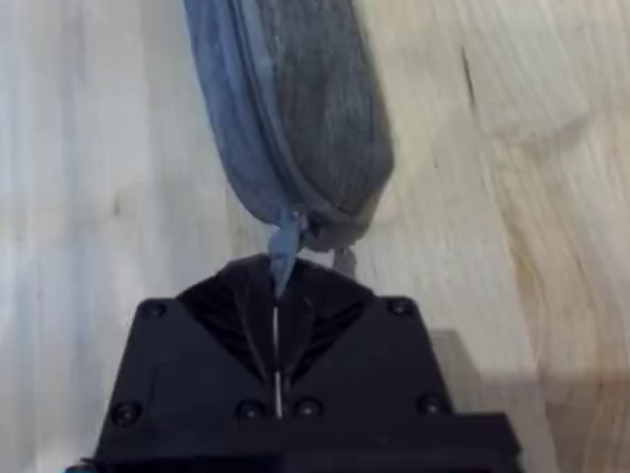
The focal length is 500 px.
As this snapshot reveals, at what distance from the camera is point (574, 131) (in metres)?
0.233

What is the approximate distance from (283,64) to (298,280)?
0.085 m

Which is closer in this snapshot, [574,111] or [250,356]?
[250,356]

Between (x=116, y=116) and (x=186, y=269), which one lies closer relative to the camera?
(x=186, y=269)

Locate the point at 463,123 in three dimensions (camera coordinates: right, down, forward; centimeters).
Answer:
(7.1, -5.4, 24.8)

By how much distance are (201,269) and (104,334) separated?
75 mm

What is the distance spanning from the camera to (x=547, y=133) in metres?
0.237

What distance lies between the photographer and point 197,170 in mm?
288

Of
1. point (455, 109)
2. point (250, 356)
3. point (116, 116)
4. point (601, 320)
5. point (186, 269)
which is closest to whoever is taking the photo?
point (250, 356)

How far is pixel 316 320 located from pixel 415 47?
0.175 m

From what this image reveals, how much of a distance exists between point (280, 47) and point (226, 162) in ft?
0.190

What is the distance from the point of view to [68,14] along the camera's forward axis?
33.5 cm

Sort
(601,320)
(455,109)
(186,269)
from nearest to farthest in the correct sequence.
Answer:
(601,320), (455,109), (186,269)

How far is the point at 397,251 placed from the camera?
248mm

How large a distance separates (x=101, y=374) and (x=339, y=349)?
8.34 inches

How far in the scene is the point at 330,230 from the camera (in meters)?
0.240

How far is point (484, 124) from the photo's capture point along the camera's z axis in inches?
9.63

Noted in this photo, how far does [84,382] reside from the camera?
29.1 cm

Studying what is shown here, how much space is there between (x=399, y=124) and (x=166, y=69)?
150 mm

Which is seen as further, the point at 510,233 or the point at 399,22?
the point at 399,22

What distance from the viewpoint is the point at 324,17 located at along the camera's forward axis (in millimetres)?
217

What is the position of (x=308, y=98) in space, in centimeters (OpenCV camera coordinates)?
(-0.3, -5.5, 20.0)

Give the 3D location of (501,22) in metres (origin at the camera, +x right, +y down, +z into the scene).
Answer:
(0.089, -0.103, 0.249)
